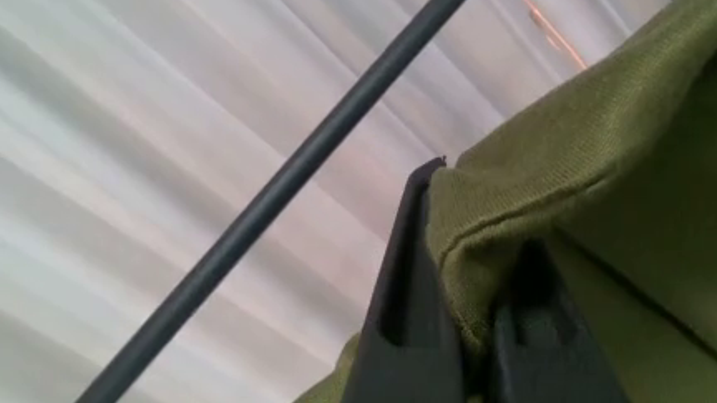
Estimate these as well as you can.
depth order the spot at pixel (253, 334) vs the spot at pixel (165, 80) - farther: spot at pixel (253, 334)
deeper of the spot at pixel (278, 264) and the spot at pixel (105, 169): spot at pixel (278, 264)
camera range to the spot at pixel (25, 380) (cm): 91.0
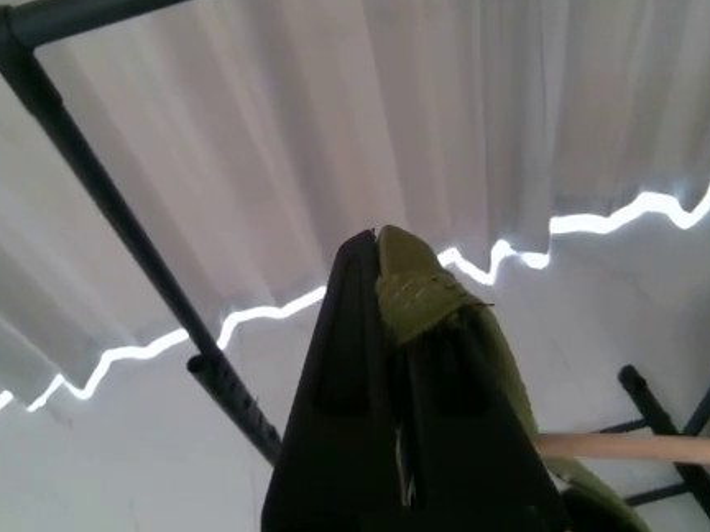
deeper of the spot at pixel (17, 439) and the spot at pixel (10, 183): spot at pixel (17, 439)
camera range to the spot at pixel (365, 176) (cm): 127.8
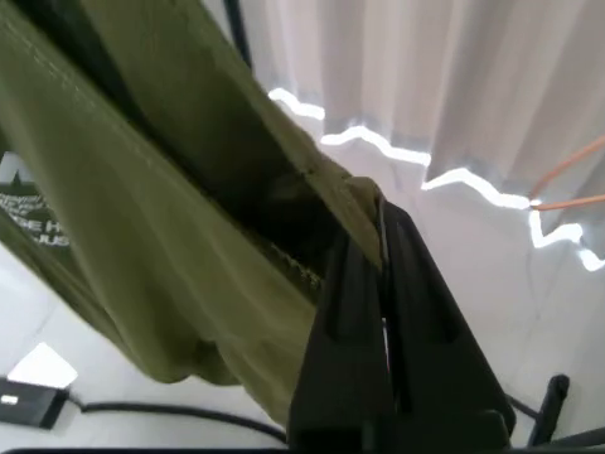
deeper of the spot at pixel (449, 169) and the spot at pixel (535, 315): spot at pixel (449, 169)
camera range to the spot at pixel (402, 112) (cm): 132.0
